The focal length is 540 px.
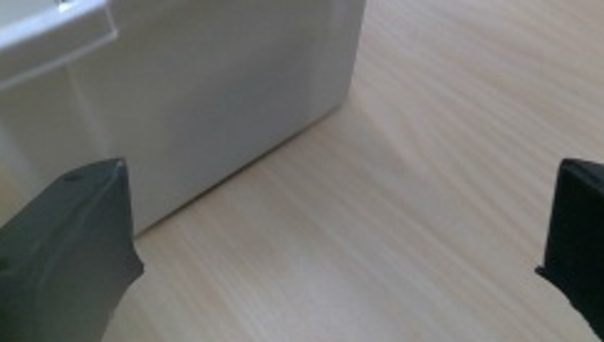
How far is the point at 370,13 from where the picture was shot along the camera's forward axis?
0.328 meters

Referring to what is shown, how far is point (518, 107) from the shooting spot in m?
0.288

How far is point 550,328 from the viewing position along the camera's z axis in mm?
221

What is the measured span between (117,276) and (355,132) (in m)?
0.196

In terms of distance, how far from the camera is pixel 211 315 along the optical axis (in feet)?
0.720

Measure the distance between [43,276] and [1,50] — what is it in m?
0.082

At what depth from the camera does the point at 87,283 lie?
7.9 cm

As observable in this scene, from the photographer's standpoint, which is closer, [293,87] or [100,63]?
[100,63]

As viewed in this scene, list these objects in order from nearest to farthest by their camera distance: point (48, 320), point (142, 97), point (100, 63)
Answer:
point (48, 320) < point (100, 63) < point (142, 97)

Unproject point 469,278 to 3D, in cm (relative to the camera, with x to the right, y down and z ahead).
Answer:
(7.1, 4.6, 23.3)

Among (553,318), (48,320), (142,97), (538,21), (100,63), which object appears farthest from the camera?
(538,21)

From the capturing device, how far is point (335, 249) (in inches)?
9.40

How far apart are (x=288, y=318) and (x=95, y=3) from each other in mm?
142

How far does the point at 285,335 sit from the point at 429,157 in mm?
113

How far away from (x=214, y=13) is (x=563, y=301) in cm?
18.1

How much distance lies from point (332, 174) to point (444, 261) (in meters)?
0.065

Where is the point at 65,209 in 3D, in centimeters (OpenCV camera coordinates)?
(-3.5, 0.6, 7.9)

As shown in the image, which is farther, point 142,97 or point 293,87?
point 293,87

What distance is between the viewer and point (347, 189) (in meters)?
0.256

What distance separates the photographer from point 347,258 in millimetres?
236

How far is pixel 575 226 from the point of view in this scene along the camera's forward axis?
0.298ft

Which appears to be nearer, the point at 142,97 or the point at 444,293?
the point at 142,97

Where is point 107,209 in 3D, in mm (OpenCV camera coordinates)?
(-32, 6, 87)
